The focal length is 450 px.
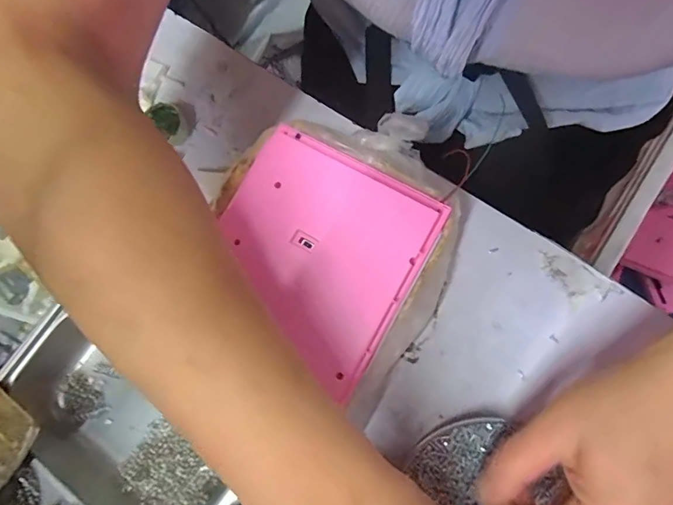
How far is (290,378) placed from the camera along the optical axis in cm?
18.5

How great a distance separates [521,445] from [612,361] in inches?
4.90

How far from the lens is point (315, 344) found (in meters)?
0.27

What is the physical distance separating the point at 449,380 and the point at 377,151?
0.17 meters

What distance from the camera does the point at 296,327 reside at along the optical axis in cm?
27.1

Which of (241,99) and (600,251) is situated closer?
(241,99)

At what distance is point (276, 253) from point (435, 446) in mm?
165

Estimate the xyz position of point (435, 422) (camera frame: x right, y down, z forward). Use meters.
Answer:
(0.068, 0.117, 0.308)

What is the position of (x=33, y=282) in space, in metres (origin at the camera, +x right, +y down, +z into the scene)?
(-0.211, 0.021, 0.316)

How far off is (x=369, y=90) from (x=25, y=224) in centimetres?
32.9

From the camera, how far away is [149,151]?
180mm

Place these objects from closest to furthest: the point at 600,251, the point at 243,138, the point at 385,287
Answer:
the point at 385,287 → the point at 243,138 → the point at 600,251

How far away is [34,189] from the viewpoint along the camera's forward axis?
0.16m

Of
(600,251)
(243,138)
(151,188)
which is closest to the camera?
(151,188)

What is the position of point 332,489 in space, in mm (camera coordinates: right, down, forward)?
(-1, 96, 183)

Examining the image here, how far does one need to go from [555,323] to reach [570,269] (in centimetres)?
4.1

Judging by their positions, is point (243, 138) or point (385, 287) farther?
point (243, 138)

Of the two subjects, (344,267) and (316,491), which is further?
(344,267)

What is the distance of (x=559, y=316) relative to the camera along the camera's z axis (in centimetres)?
31.0

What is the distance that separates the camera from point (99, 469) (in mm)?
319

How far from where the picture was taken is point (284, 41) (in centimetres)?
91.5

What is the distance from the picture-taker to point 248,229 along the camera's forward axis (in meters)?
0.29
